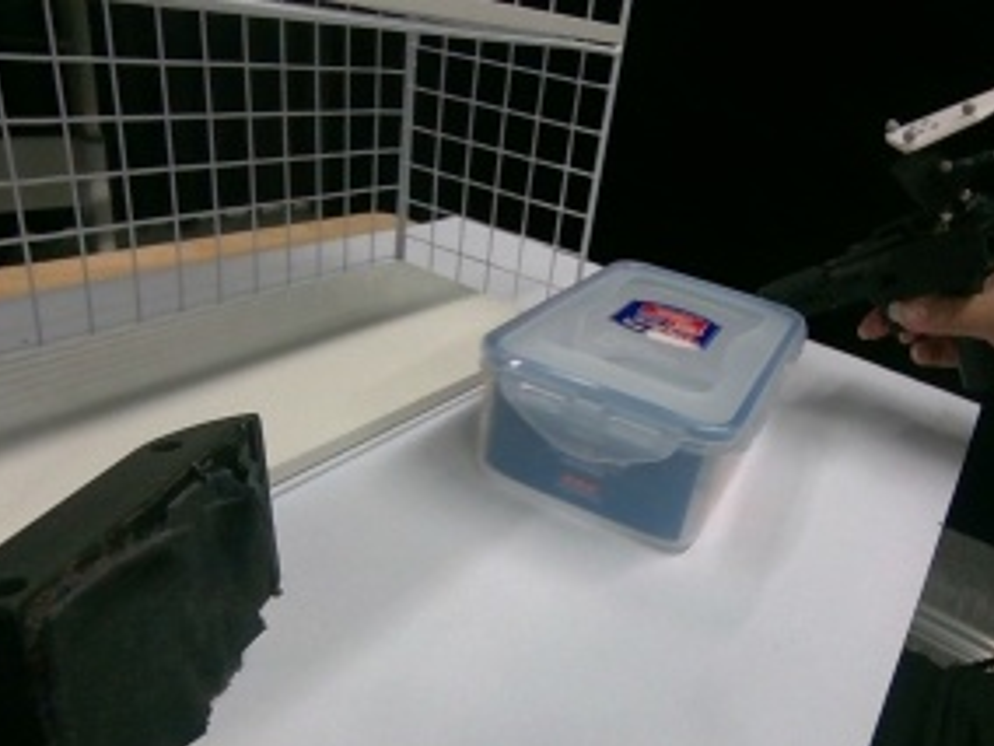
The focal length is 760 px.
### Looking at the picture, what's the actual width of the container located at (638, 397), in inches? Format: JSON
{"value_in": 5.0}

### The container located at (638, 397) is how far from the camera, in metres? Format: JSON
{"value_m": 0.321}

